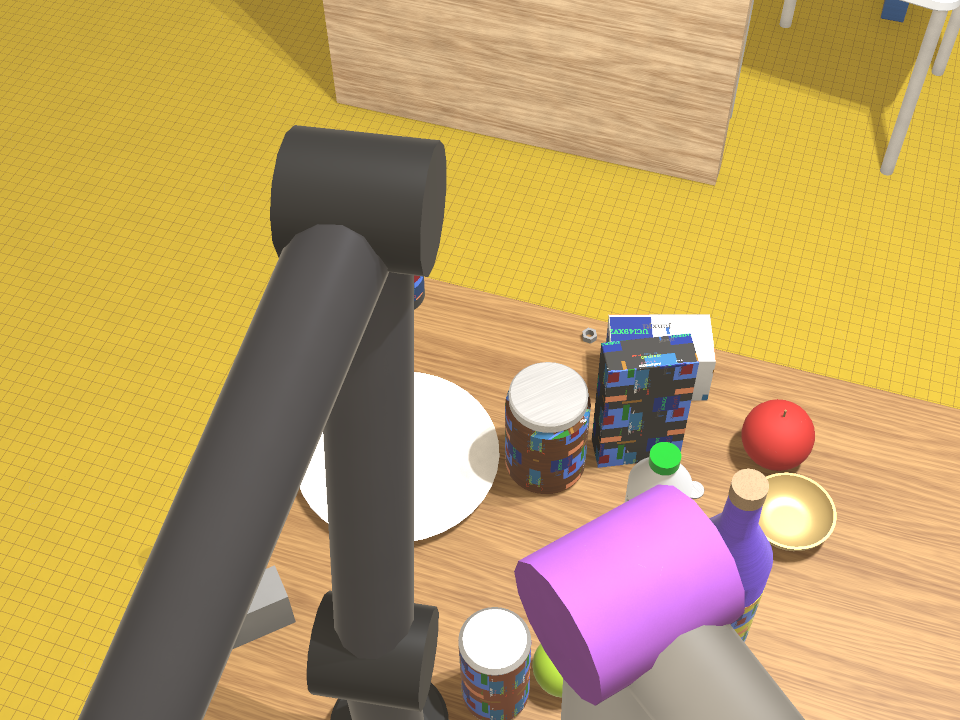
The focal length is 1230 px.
**Question:** What's the camera's distance to the bowl at pixel (796, 512)?
A: 0.89 m B: 1.32 m C: 0.60 m D: 1.96 m
**Answer:** B: 1.32 m

**Question:** How much further away from here is the box at pixel (642, 396) than the spot at (203, 677)?
A: 1.15 m B: 0.56 m C: 0.28 m D: 2.33 m
**Answer:** B: 0.56 m

**Question:** how far away is the can at pixel (495, 663) from the camera in this shot
A: 1.10 m B: 0.24 m C: 0.51 m D: 2.36 m
**Answer:** A: 1.10 m

